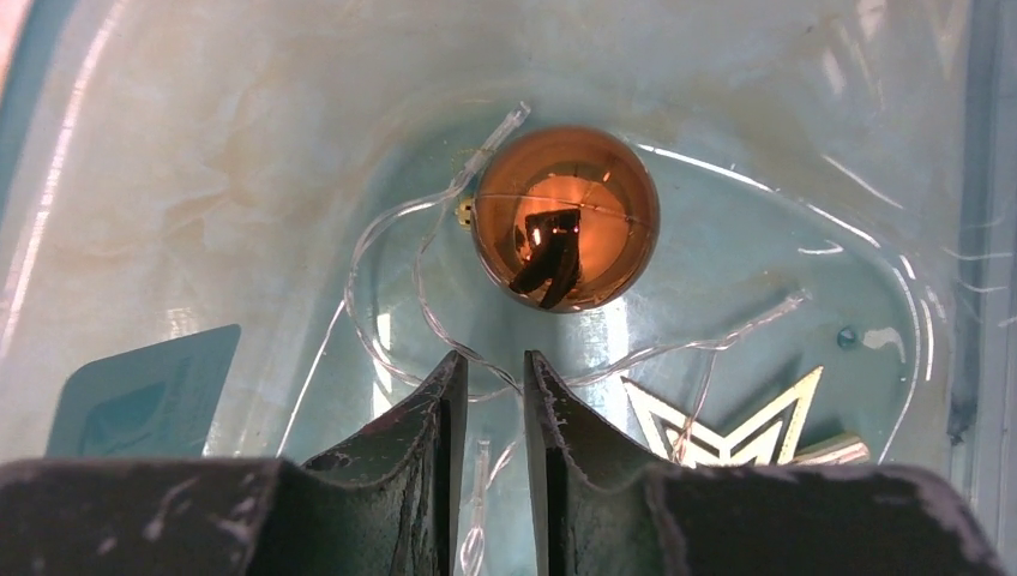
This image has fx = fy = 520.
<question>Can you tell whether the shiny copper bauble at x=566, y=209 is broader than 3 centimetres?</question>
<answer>yes</answer>
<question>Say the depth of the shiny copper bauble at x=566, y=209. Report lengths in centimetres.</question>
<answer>Depth: 12.0 centimetres.</answer>
